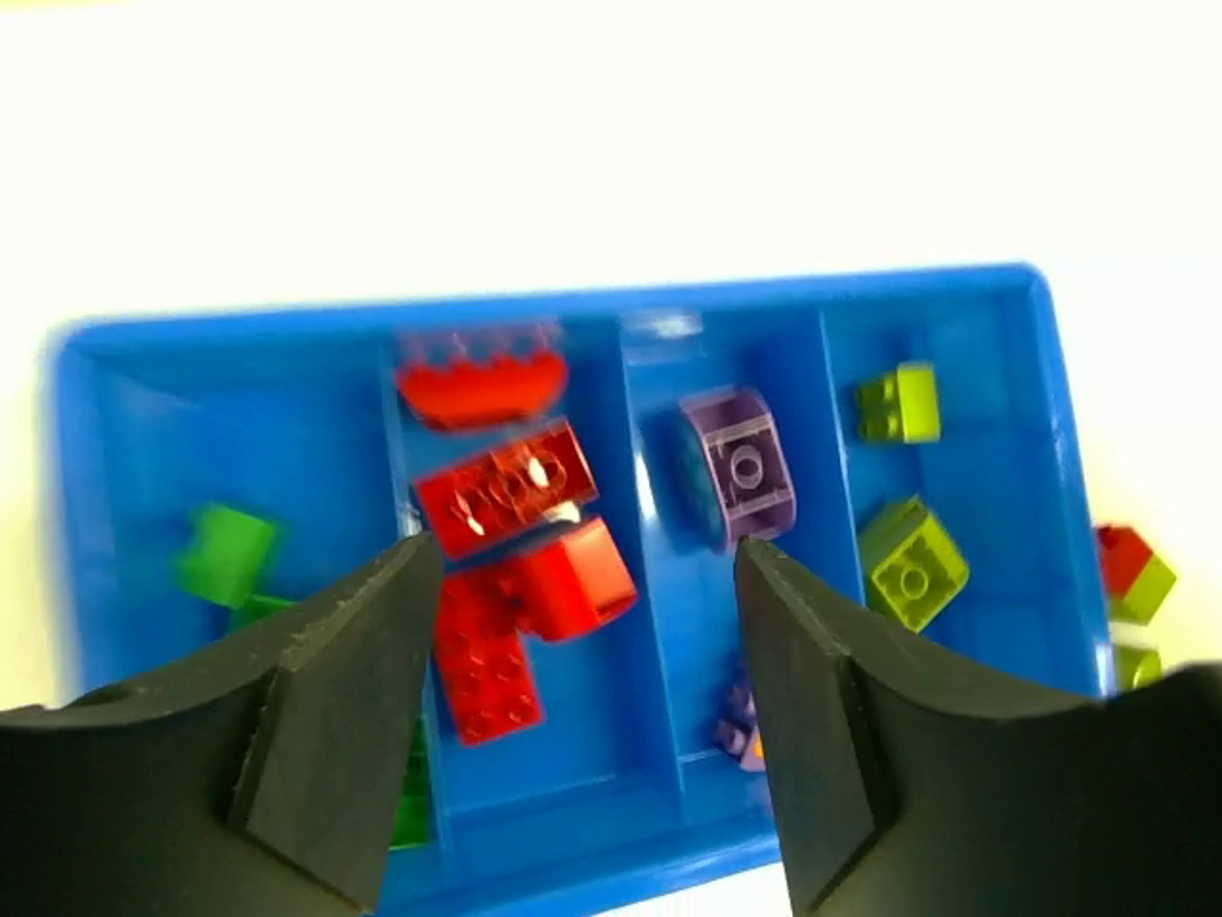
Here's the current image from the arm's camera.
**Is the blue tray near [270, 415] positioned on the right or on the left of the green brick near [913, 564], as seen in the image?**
Left

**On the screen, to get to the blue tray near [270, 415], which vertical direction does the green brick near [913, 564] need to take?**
Up

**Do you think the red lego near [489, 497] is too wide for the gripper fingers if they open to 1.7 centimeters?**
Yes

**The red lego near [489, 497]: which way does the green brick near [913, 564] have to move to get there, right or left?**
Left

